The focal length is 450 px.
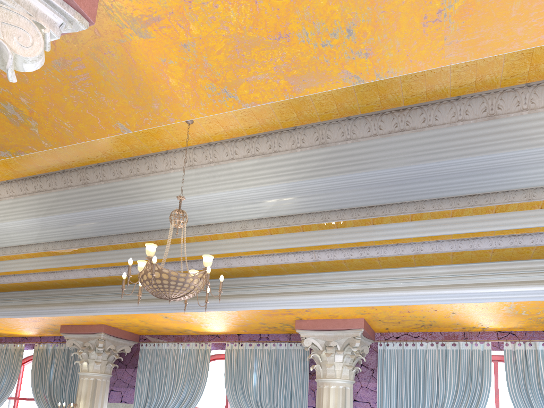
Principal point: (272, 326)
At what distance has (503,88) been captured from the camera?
431cm

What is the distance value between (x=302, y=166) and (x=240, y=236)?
4.31 ft

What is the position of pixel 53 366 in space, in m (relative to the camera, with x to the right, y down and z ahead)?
(-4.74, 0.88, 9.88)

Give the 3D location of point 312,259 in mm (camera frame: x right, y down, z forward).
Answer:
(528, -880, 5991)

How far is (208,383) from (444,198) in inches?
228

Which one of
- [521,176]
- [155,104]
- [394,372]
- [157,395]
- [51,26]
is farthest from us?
[157,395]

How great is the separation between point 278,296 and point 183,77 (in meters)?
4.34

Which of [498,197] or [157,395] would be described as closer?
[498,197]

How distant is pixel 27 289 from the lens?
841 centimetres

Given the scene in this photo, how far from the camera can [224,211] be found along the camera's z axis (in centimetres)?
599

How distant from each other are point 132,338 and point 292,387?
137 inches

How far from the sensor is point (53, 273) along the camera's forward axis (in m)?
7.54

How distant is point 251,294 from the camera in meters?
6.61

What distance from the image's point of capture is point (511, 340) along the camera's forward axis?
6742mm

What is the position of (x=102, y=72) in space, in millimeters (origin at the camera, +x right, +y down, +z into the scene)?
(-774, -1161, 2081)

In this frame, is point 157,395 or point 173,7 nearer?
point 173,7

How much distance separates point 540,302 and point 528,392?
1824mm

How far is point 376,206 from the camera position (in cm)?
534

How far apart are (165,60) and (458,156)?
11.8 feet

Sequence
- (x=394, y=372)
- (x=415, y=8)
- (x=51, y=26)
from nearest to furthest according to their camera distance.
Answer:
(x=51, y=26)
(x=415, y=8)
(x=394, y=372)

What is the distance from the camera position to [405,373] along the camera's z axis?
23.7ft

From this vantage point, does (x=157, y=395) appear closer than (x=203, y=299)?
No

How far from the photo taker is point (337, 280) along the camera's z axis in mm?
6376
